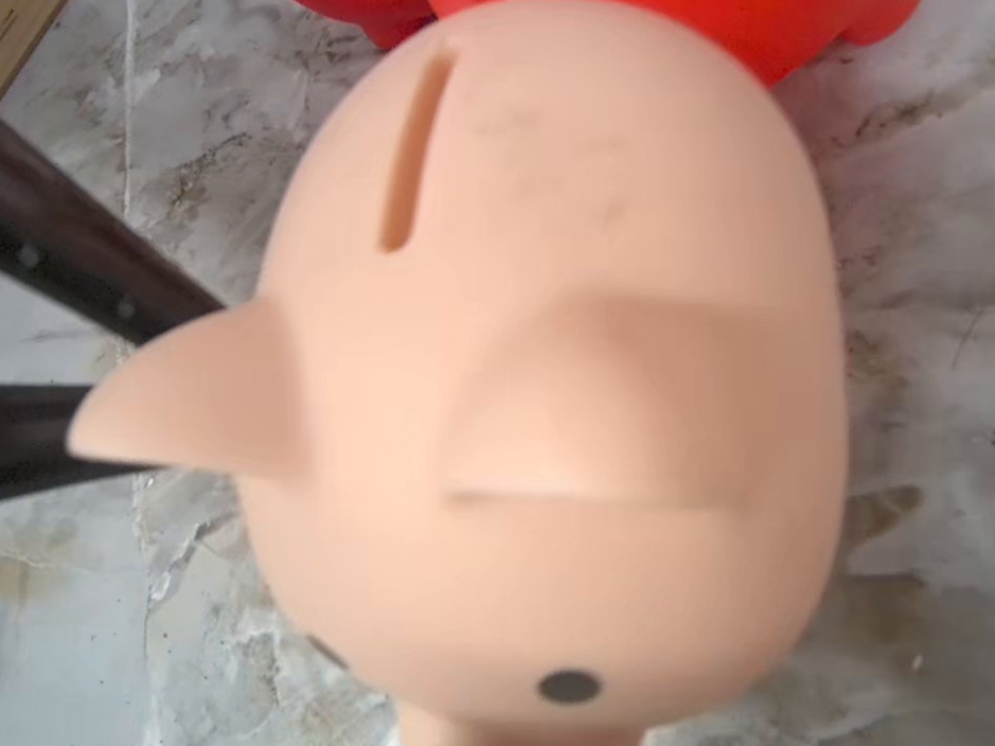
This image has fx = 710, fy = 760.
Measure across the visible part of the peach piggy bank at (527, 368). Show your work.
Actual size ≈ 8.8 cm
Opposite edges: (303, 162), (805, 622)
Size in the image = √((805 - 303)² + (622 - 162)²) = 681 px
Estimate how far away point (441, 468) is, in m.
0.076
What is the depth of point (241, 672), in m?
0.200
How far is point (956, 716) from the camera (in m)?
0.132
